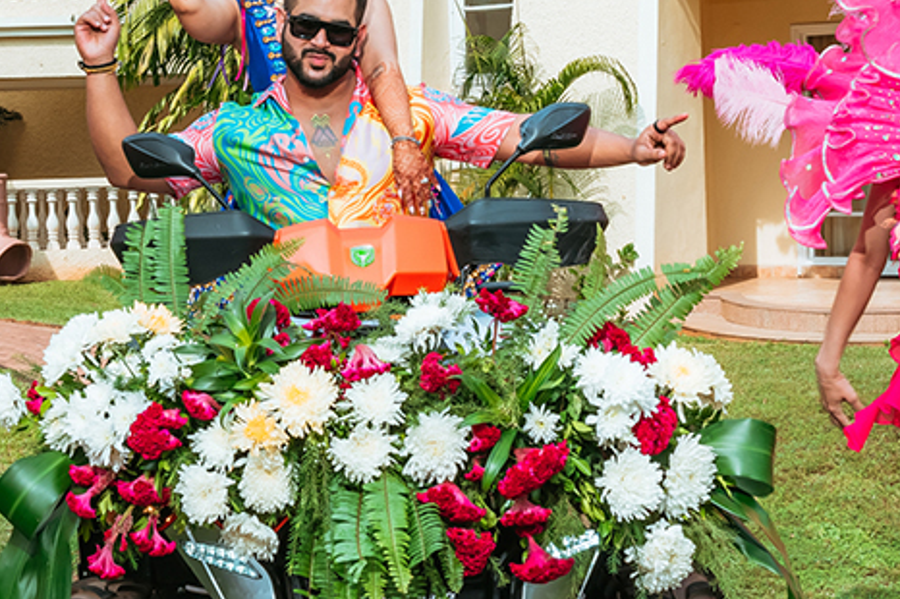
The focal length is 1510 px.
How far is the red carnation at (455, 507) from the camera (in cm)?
261.7
